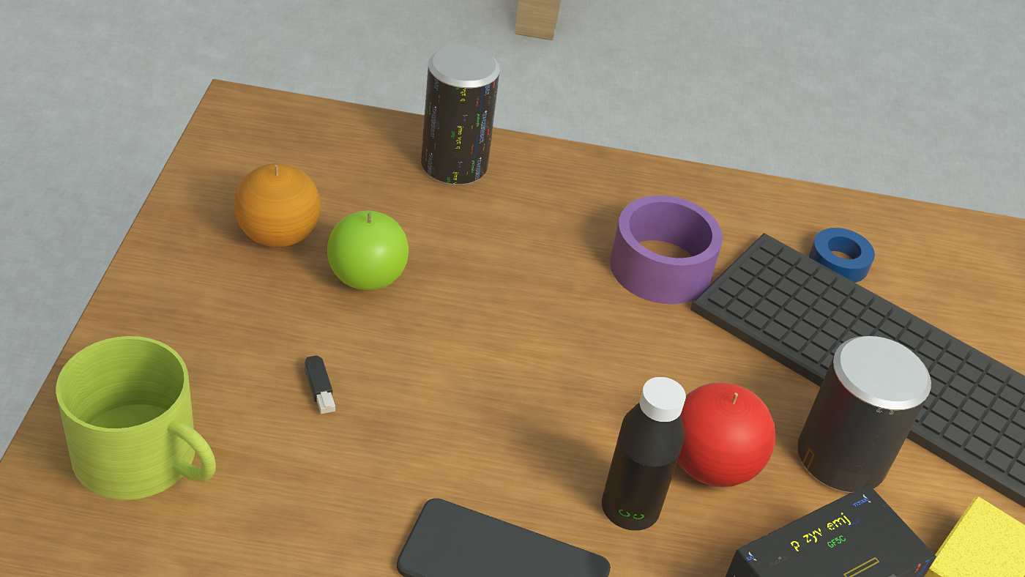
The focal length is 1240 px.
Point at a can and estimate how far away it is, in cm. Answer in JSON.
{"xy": [862, 413], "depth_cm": 91.9}
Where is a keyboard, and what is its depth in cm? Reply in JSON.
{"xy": [836, 310], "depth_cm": 111.5}
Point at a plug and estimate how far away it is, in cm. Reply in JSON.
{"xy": [319, 384], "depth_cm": 98.9}
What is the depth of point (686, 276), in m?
1.095
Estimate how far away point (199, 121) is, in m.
1.231
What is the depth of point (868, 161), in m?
2.562
